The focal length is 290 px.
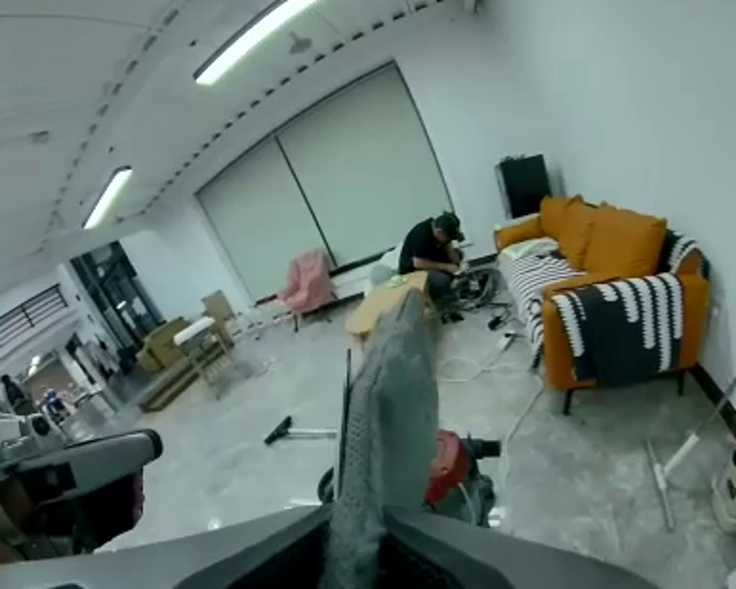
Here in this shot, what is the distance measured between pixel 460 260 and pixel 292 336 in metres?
2.338

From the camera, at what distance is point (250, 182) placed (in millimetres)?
4044

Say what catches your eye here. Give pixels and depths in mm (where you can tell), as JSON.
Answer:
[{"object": "panel", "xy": [374, 433]}, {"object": "red cleaner", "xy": [452, 466], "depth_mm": 640}]

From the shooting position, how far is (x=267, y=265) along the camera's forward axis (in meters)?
4.530

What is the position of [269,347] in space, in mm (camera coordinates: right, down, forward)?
(-1321, 687, 3673)

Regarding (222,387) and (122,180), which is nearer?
(122,180)

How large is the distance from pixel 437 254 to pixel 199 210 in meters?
3.941

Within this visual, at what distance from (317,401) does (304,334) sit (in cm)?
169.9

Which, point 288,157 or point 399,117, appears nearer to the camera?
point 399,117

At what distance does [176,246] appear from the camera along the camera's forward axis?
15.449 feet

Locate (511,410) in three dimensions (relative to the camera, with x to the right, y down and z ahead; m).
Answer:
(0.713, 0.533, 1.246)

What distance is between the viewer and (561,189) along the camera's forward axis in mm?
2450

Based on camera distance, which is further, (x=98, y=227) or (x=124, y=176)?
(x=98, y=227)

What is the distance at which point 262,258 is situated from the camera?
4503 millimetres

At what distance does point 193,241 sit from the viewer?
4.568m

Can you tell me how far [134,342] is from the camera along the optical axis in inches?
232.16

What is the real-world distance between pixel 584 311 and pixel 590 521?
722 millimetres

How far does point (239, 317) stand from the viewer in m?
4.553
